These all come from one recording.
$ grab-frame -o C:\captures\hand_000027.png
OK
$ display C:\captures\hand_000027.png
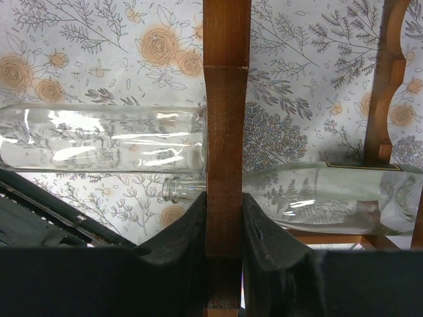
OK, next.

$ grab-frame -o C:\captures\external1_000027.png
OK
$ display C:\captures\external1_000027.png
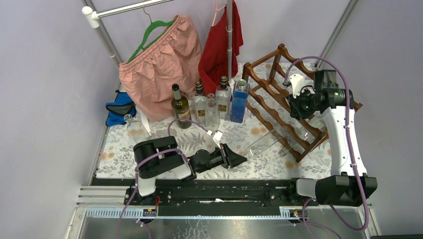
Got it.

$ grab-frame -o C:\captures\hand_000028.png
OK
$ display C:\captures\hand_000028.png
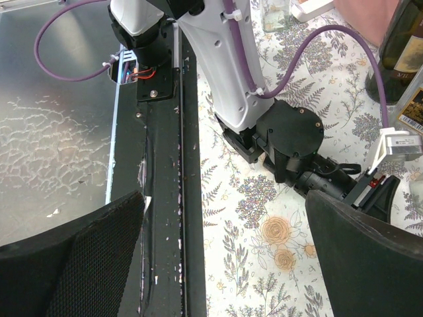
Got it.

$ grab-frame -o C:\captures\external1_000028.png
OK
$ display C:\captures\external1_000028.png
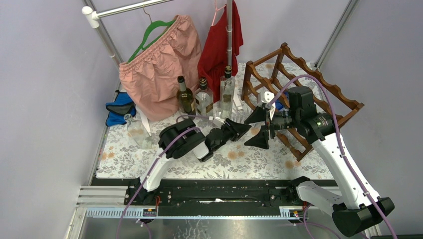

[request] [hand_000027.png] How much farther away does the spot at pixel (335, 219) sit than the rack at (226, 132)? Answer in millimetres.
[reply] With the rack at (226, 132) set to zero depth, the spot at pixel (335, 219) sits at 208 millimetres.
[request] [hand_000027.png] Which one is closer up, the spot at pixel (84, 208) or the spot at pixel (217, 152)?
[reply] Of the two, the spot at pixel (84, 208) and the spot at pixel (217, 152), the one nearest the camera is the spot at pixel (217, 152).
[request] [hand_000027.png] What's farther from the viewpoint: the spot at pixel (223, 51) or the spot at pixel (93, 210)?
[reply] Of the spot at pixel (223, 51) and the spot at pixel (93, 210), the one sitting further away is the spot at pixel (93, 210).
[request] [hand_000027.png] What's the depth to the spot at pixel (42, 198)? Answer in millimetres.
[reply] The photo places the spot at pixel (42, 198) at a depth of 388 millimetres.
